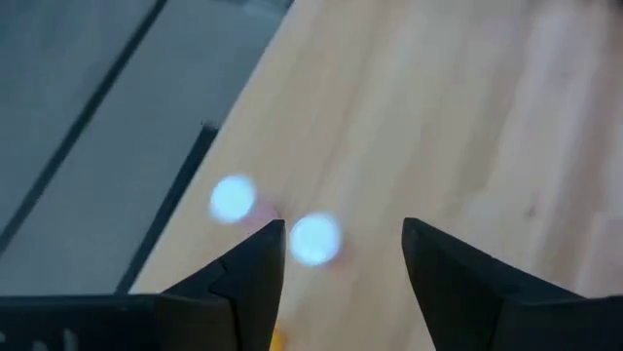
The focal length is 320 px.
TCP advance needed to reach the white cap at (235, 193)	0.074 metres
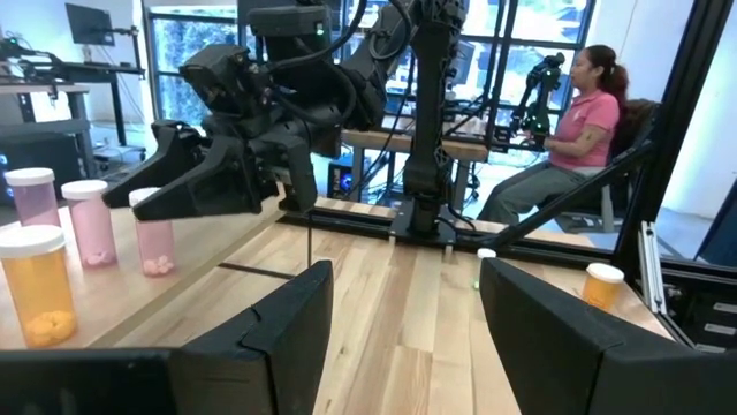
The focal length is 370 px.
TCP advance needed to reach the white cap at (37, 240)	0.074 metres
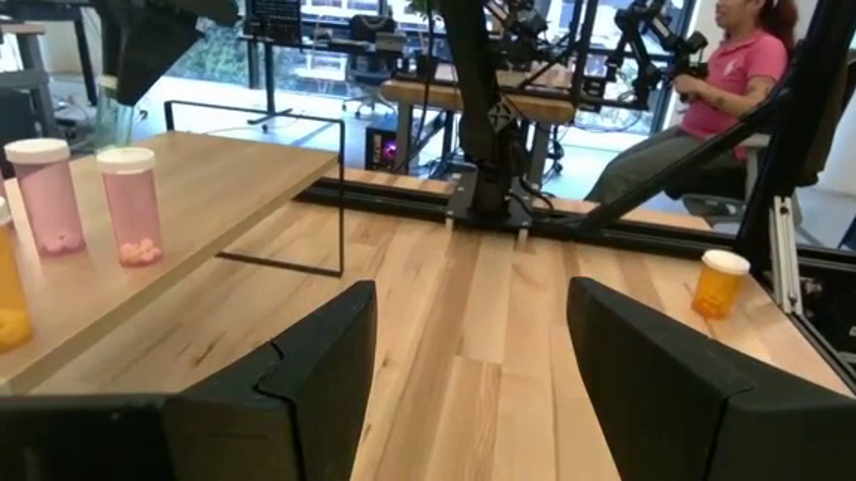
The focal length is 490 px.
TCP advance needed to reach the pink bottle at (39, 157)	0.150 metres
